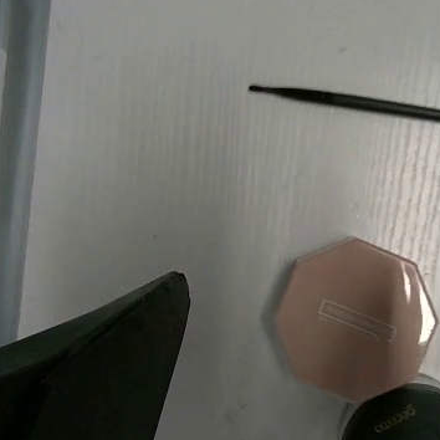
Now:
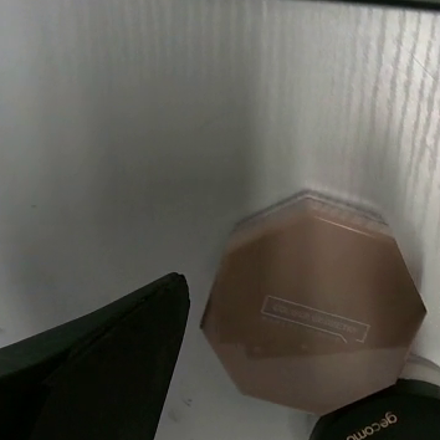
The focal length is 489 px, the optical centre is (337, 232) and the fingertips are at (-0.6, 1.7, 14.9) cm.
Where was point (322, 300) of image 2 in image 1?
[362, 306]
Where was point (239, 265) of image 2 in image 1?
[304, 277]
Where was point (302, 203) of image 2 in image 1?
[350, 242]
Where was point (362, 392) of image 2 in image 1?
[389, 384]
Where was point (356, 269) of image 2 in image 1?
[388, 283]
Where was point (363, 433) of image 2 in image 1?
[388, 423]
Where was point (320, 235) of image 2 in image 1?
[364, 257]
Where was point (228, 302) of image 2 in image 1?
[293, 305]
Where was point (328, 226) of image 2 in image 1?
[370, 251]
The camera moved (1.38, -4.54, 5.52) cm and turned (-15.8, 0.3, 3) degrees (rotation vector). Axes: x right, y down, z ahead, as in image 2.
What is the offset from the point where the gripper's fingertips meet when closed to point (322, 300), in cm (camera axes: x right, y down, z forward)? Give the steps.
Match in image 1: (362, 306)
Lens distortion: small
With the camera's turn undone = (362, 306) rotated by (15.8, -0.3, -3) degrees = (360, 169)
Parallax in y = 169 - 300 = -131 px
Pixels from centre = 169 - 232 = -63 px
Depth = (focal length · move down - pixels from centre · move ahead) / parallax = (489 · (-4.54) - (-63) · 5.52) / (-131) = (-2220.06 - (-347.76)) / (-131) = -1872.3 / (-131) = 14.3 cm
Right of the camera = (x - centre x) · depth / focal length = (322 - 337) · 14.3 / 489 = -0.4 cm
Down from the camera = (y - centre y) · depth / focal length = (300 - 232) · 14.3 / 489 = 2.0 cm
Offset = (right, down, depth) - fingertips = (-0.4, 2.0, 14.3) - (-0.6, 1.7, 14.9) = (0.2, 0.3, -0.6) cm
Would the fingertips close on that exact spot? yes
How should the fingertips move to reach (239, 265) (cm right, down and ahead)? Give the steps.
Match in image 1: (304, 277)
Lens distortion: small
With the camera's turn undone = (304, 277) rotated by (15.8, -0.3, -3) degrees = (300, 143)
Parallax in y = 143 - 265 = -122 px
Pixels from centre = 143 - 232 = -89 px
Depth = (focal length · move down - pixels from centre · move ahead) / parallax = (489 · (-4.54) - (-89) · 5.52) / (-122) = (-2220.06 - (-491.28)) / (-122) = -1728.78 / (-122) = 14.2 cm
Right of the camera = (x - centre x) · depth / focal length = (239 - 337) · 14.2 / 489 = -2.8 cm
Down from the camera = (y - centre y) · depth / focal length = (265 - 232) · 14.2 / 489 = 1.0 cm
Offset = (right, down, depth) - fingertips = (-2.8, 1.0, 14.2) - (-0.6, 1.7, 14.9) = (-2.2, -0.7, -0.7) cm
Would the fingertips close on that exact spot? maybe
